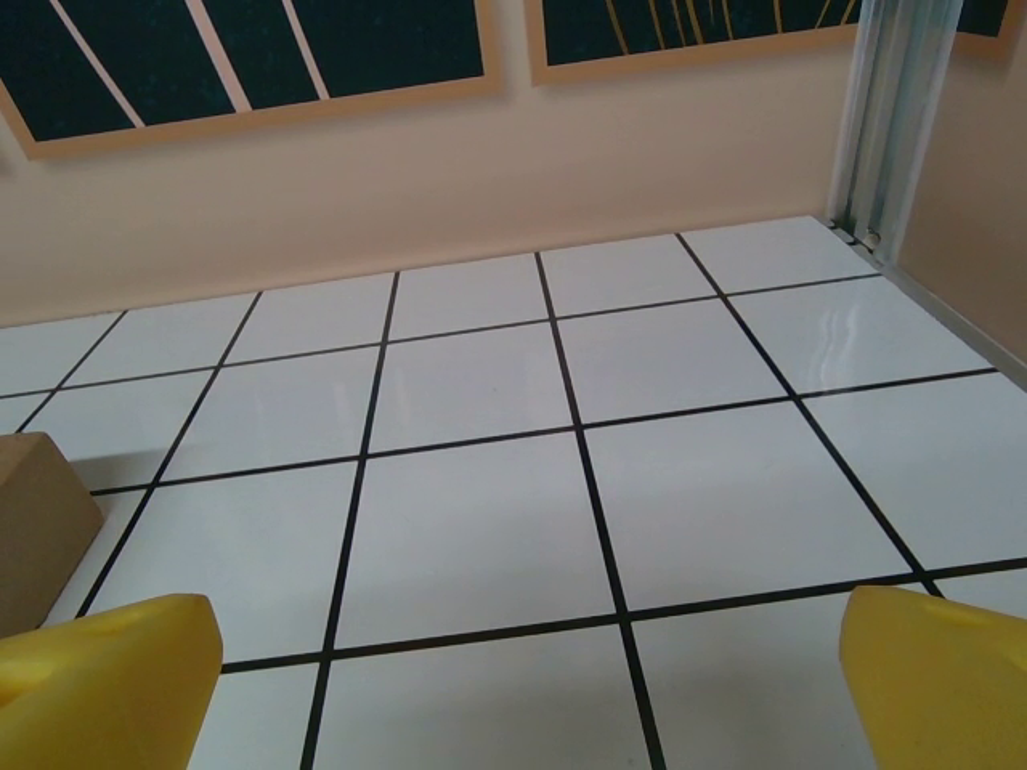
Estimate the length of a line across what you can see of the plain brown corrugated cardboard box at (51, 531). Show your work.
Physical size: about 6.5 cm
Edges: (51, 441), (51, 607)
Apparent size = 607 - 441 = 166 px
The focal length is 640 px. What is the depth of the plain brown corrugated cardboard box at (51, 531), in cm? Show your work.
Distance from the camera = focal length * physical size / apparent size = 640 * 6.5 / 166 = 25.1 cm
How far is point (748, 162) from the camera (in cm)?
46.4
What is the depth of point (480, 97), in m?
0.428
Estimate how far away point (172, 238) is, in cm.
46.8
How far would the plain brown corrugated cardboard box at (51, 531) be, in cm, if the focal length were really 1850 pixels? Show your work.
Distance from the camera = focal length * physical size / apparent size = 1850 * 6.5 / 166 = 72.4 cm
